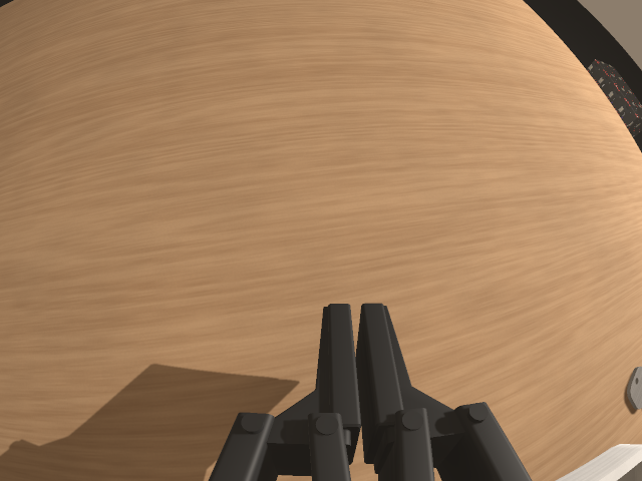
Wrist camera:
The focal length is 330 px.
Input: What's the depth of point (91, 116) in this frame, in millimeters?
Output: 145 mm
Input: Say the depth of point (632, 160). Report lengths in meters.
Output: 0.200 m
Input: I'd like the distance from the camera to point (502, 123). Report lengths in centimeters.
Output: 17.9 cm
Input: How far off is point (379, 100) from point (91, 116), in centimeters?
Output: 16.1 cm
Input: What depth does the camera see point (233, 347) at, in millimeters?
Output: 114 mm
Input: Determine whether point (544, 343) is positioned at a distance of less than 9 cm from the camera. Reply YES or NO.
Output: NO
